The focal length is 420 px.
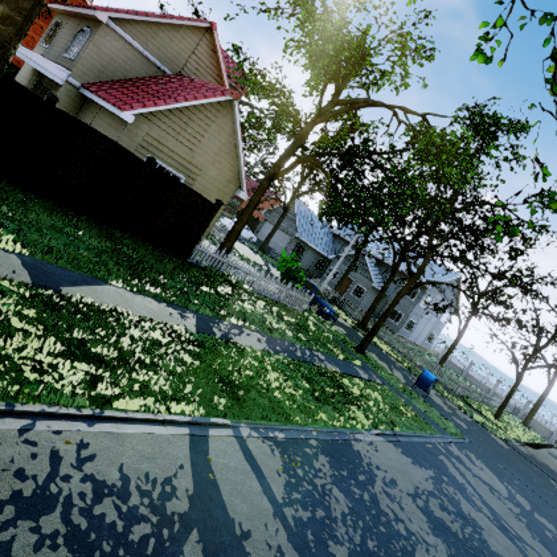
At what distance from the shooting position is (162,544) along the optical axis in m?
4.27

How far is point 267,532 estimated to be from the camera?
5.36 metres

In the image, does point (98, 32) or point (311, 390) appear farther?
point (98, 32)

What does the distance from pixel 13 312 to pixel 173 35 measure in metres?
18.1

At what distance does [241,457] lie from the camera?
651 centimetres

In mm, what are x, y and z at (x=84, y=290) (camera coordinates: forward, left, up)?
(8048, 3636, -183)

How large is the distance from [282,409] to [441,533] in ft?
12.0

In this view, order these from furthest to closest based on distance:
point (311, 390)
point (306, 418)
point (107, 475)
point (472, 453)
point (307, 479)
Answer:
1. point (472, 453)
2. point (311, 390)
3. point (306, 418)
4. point (307, 479)
5. point (107, 475)

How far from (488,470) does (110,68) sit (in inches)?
883

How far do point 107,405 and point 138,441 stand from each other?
23.7 inches

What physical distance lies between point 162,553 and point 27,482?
1.38 meters

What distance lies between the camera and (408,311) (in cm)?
4435

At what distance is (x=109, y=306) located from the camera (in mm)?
8095

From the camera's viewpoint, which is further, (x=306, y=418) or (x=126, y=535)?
(x=306, y=418)

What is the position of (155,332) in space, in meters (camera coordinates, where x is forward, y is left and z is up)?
(8.26, 2.34, -0.99)

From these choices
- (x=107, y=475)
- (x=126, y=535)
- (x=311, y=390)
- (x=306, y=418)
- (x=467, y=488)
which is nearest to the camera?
(x=126, y=535)

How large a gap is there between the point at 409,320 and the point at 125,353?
4143 cm

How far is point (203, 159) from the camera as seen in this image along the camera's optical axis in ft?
59.1

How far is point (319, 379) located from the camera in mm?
12326

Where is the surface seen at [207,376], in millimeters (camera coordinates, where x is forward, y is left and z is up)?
(8129, 1326, -1783)

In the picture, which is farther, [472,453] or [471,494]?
[472,453]

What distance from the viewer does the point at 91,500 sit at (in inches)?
166

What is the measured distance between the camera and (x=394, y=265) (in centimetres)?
3229
